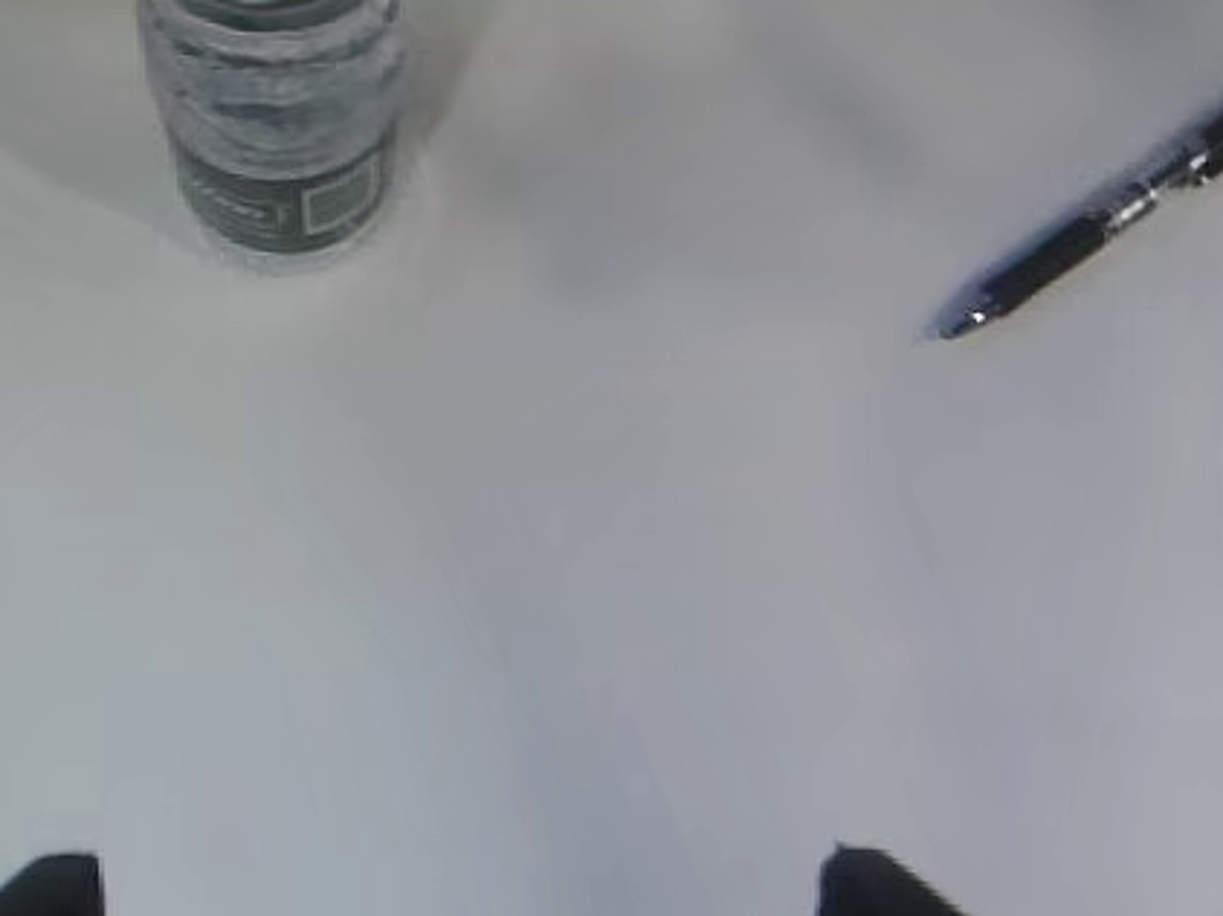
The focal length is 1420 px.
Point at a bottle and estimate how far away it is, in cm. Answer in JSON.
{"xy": [270, 30], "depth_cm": 27.4}
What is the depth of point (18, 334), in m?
0.40
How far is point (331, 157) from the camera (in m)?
0.33
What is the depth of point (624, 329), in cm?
41.2
